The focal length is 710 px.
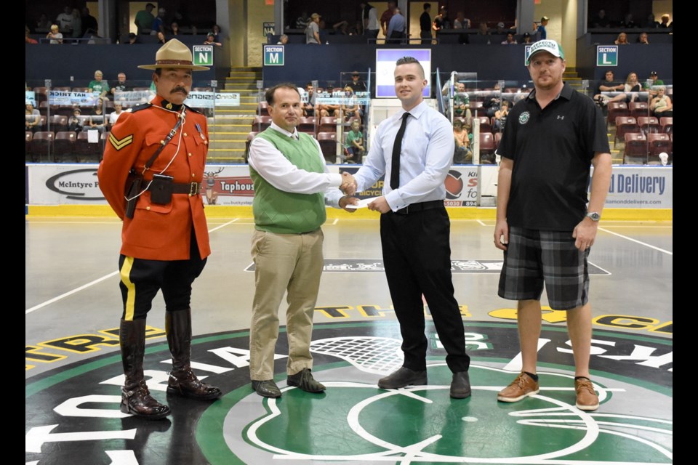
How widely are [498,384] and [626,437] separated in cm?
95

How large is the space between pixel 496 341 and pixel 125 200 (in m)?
2.88

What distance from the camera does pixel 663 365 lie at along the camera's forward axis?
15.0 ft

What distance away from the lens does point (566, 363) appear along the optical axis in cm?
466

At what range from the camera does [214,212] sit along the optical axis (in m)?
15.1

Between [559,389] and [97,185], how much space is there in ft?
41.6

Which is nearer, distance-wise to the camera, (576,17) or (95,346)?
(95,346)

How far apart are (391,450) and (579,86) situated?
1663cm

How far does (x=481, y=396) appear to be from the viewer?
404cm

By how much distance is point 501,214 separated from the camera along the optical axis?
4.02 metres

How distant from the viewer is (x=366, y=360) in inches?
188

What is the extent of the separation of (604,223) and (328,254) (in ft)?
21.8

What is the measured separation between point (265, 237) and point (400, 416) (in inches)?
48.3

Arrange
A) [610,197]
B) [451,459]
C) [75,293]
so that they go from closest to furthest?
[451,459], [75,293], [610,197]

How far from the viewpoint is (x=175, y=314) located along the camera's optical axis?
4.04 metres

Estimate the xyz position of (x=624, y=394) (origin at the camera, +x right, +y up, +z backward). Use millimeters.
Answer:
(1553, -913, -4035)

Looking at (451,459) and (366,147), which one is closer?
(451,459)

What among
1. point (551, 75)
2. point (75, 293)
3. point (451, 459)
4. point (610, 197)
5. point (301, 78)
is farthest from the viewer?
point (301, 78)

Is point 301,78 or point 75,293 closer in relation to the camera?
point 75,293

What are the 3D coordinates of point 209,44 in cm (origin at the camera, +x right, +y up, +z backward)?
(-417, 562, -2139)

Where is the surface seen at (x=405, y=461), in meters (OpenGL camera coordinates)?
(0.25, -1.01, -3.15)

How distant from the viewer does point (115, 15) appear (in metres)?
24.8

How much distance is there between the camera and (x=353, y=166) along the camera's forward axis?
48.1 ft
